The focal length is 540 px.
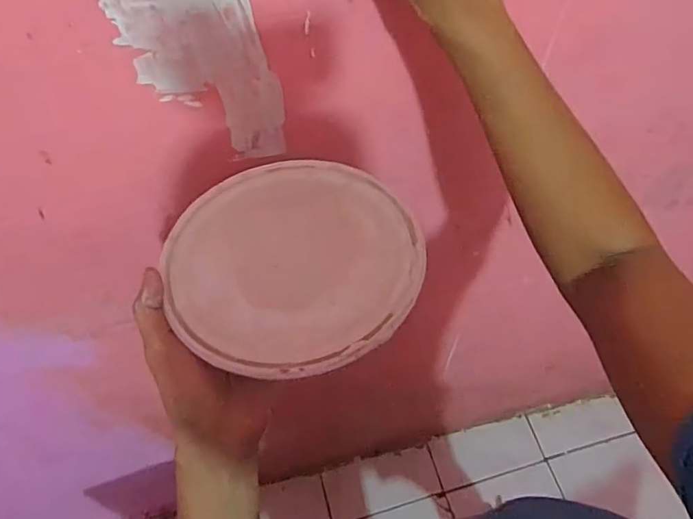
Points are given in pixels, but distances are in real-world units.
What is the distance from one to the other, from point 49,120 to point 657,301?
44.7 cm

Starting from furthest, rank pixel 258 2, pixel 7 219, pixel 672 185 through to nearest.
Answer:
pixel 672 185 > pixel 7 219 > pixel 258 2

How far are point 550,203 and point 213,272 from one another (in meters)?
0.24

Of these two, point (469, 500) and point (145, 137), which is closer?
point (145, 137)

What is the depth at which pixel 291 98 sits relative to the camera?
1.485ft

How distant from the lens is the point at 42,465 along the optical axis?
54.50 inches

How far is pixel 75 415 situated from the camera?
1.36 metres

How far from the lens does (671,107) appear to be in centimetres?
65.9

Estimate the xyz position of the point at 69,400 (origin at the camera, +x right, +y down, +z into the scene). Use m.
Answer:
(-0.681, 0.348, 1.329)

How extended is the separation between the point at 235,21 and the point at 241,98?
6.7 centimetres

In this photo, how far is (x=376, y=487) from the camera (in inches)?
57.17

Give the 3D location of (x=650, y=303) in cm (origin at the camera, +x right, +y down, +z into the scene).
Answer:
(18.7, 2.7, 32.8)

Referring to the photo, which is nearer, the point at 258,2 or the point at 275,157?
the point at 258,2

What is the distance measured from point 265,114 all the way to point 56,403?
118.9 centimetres

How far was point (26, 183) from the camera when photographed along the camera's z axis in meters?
0.45

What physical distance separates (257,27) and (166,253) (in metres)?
0.18

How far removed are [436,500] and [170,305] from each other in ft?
4.25

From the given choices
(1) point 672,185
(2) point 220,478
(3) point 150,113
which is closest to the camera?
(2) point 220,478

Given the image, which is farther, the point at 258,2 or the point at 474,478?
the point at 474,478

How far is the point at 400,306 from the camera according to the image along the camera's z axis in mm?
338

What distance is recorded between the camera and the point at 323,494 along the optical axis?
1430mm

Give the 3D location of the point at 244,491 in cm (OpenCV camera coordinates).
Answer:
(-6.7, 15.1, 35.1)

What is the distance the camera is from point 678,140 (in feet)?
2.21
